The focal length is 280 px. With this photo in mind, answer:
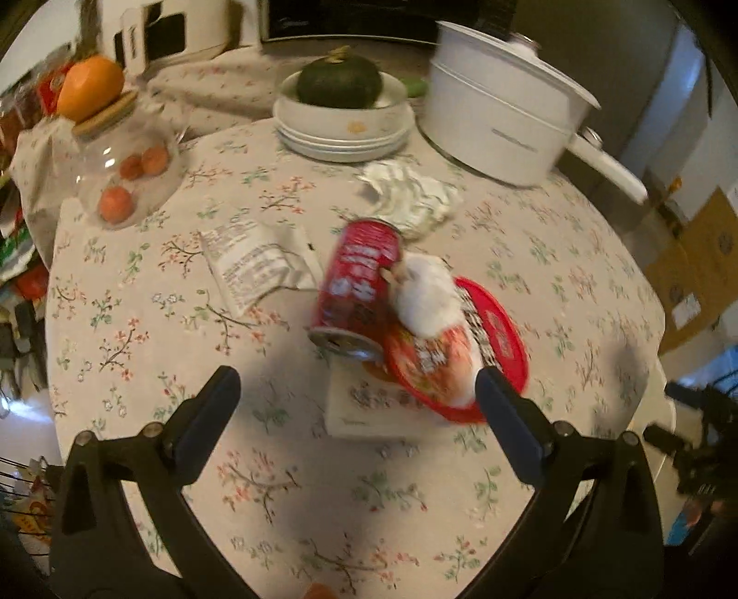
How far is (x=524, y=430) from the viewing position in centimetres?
6.7

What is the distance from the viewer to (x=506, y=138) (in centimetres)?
26.2

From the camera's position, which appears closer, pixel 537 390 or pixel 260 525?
pixel 260 525

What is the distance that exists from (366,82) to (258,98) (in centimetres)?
21.2

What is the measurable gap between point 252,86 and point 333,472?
0.485m

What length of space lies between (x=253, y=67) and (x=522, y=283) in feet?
1.501

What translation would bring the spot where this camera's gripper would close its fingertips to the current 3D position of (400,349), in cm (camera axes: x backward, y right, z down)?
(-5.3, 2.9, 0.4)

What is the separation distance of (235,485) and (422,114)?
45.6cm

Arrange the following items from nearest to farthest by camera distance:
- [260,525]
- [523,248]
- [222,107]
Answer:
[260,525] < [523,248] < [222,107]

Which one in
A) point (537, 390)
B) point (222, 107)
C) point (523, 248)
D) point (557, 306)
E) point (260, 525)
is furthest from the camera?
point (222, 107)

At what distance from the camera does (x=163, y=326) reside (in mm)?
186

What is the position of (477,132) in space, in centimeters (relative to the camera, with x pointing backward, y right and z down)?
(-27.6, 14.2, -18.7)

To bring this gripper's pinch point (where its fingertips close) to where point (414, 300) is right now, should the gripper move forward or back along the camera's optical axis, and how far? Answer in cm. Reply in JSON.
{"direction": "forward", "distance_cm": 3.7}

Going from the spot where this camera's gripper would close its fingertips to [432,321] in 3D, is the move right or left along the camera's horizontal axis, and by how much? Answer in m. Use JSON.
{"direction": "right", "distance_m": 0.047}

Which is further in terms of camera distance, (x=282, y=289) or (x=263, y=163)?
(x=263, y=163)

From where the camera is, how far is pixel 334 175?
0.960ft

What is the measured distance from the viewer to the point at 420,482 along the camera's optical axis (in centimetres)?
15.6

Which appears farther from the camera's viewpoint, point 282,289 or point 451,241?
point 451,241

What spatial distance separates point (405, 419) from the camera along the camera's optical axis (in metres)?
0.164

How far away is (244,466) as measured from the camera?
149mm

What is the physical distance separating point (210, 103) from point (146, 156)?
15.1cm

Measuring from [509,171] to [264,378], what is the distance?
0.356 m

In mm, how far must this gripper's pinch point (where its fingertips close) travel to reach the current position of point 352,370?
57

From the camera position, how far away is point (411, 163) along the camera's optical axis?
31.9 centimetres

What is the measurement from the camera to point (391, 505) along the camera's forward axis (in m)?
0.146

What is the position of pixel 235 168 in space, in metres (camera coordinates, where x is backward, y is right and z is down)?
(-0.286, -0.140, -0.141)

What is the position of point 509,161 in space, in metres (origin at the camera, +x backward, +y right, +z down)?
(-0.288, 0.189, -0.160)
